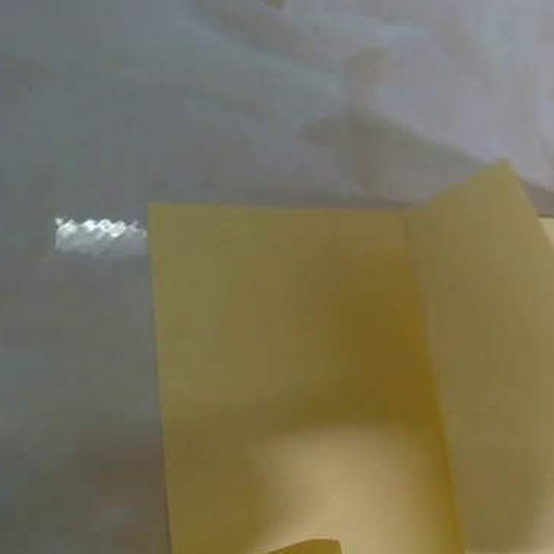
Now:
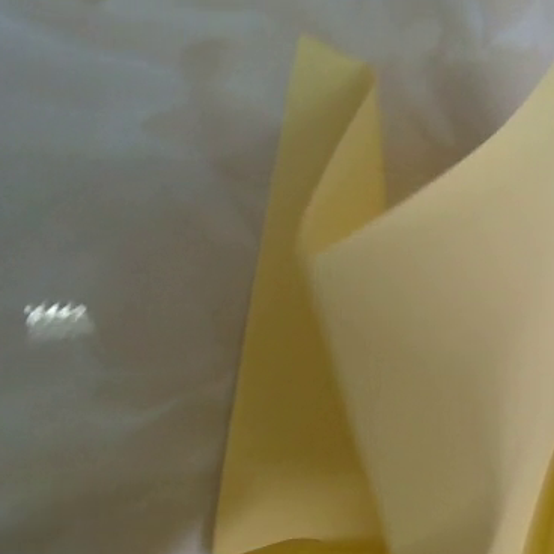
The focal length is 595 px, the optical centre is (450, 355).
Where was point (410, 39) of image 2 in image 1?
[552, 61]
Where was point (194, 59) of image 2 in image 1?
[356, 71]
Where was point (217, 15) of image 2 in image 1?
[383, 27]
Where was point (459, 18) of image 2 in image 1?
out of view
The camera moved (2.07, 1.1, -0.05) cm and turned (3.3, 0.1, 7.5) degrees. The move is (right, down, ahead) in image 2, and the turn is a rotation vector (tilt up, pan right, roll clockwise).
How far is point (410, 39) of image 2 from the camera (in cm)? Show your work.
Same point in image 1: (552, 61)
Lens distortion: small
With the camera's turn undone = (552, 61) rotated by (-3.3, -0.1, -7.5) degrees = (512, 92)
Disparity in x = 512 − 410 = 102 px
Pixels from centre = 512 − 450 = 62 px
Depth = (focal length × move right − pixels from centre × move ahead) / disparity = (595 × 2.07 − 62 × (-0.05)) / 102 = (1231.65 − (-3.1)) / 102 = 1234.75 / 102 = 12.1 cm
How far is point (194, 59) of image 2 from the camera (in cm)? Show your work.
Same point in image 1: (356, 71)
Lens distortion: small
With the camera's turn undone = (356, 71) rotated by (-3.3, -0.1, -7.5) degrees = (324, 126)
Disparity in x = 324 − 194 = 130 px
Pixels from centre = 324 − 450 = -126 px
Depth = (focal length × move right − pixels from centre × move ahead) / disparity = (595 × 2.07 − (-126) × (-0.05)) / 130 = (1231.65 − 6.3) / 130 = 1225.35 / 130 = 9.4 cm
